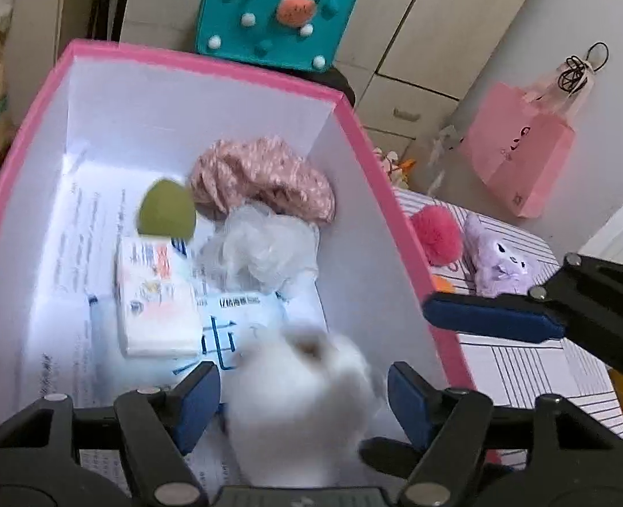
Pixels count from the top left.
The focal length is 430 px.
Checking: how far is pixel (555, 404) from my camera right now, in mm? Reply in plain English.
The camera depth at pixel (555, 404) is 86 millimeters.
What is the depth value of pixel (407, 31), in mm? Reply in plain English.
Pixel (407, 31) lies at roughly 1034 millimeters from the camera.
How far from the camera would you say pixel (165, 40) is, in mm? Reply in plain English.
The distance from the camera to pixel (165, 40) comes out to 883 millimeters.
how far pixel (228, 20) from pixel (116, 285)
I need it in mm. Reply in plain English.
Between pixel (228, 20) and pixel (116, 285), the distance is 682 millimeters.
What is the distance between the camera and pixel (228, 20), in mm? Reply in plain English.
In this image, the depth of pixel (228, 20) is roughly 726 millimeters.
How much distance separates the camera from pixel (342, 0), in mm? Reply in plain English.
The depth of pixel (342, 0) is 747 millimeters.
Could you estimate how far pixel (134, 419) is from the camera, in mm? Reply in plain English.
Measured from the camera, pixel (134, 419) is 85 millimeters away.
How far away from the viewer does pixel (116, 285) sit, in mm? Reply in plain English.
The z-distance from the camera to pixel (116, 285) is 232 millimeters.
